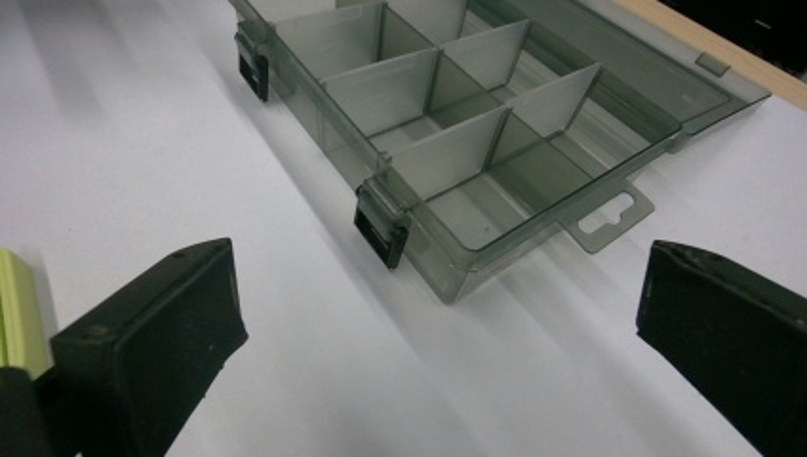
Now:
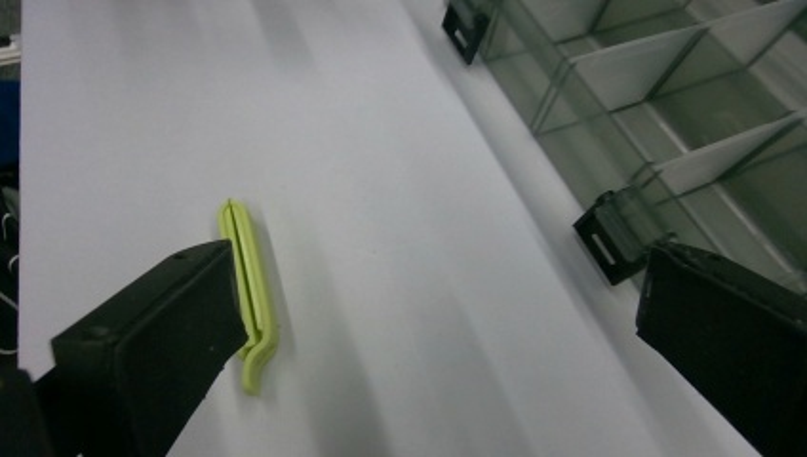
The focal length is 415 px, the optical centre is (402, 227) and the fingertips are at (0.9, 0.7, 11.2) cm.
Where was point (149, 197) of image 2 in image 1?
out of view
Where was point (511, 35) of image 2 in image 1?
[286, 69]
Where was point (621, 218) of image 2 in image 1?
[375, 204]
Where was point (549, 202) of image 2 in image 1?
[337, 207]
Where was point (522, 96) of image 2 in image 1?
[310, 122]
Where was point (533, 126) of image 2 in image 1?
[322, 146]
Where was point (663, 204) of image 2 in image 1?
[397, 185]
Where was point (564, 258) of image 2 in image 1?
[350, 252]
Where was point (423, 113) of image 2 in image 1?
[221, 147]
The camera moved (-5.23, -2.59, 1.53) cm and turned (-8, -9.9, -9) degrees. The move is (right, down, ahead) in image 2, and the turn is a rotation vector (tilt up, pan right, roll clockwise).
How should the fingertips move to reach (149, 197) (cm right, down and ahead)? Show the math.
Same point in image 1: out of view, so can't triangulate
Estimated depth ~ 16.1 cm
Right of the camera = (x - centre x) * depth / focal length = (149 - 402) * 16.1 / 415 = -9.8 cm
Down from the camera = (y - centre y) * depth / focal length = (197 - 227) * 16.1 / 415 = -1.2 cm
From the fingertips = (right, down, depth) - fingertips = (-9.8, -1.2, 16.1) - (0.9, 0.7, 11.2) = (-10.7, -1.9, 4.9) cm
If I closed now, would that point be between the fingertips? no
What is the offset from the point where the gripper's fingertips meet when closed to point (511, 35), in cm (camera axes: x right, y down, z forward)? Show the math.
Same point in image 1: (286, 69)
Lens distortion: small
Without the rotation = (286, 69) rotated by (8, 9.9, 9) degrees = (387, -7)
Parallax in x = 387 - 511 = -124 px
Pixels from centre = 387 - 402 = -15 px
Depth = (focal length * move right - pixels from centre * move ahead) / parallax = (415 * (-5.23) - (-15) * 1.53) / (-124) = (-2170.45 - (-22.95)) / (-124) = -2147.5 / (-124) = 17.3 cm
Right of the camera = (x - centre x) * depth / focal length = (511 - 402) * 17.3 / 415 = 4.5 cm
Down from the camera = (y - centre y) * depth / focal length = (35 - 227) * 17.3 / 415 = -8.0 cm
From the fingertips = (right, down, depth) - fingertips = (4.5, -8.0, 17.3) - (0.9, 0.7, 11.2) = (3.6, -8.7, 6.1) cm
If I closed now, would that point be between the fingertips? no
